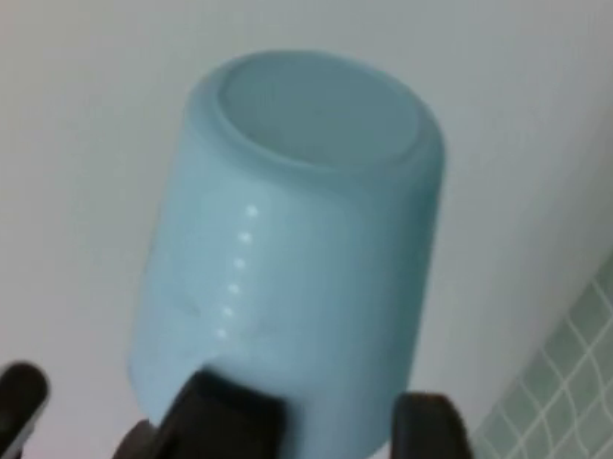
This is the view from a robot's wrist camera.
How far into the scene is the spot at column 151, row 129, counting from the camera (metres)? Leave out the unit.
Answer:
0.534
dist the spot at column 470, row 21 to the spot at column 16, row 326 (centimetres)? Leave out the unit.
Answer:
38.1
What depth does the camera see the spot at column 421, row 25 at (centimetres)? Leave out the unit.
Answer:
48.0
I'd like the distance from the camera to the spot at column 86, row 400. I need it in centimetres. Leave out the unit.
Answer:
68.3
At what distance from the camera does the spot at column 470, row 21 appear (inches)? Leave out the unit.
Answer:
18.9
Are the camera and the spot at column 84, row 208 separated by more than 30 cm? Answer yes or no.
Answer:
yes
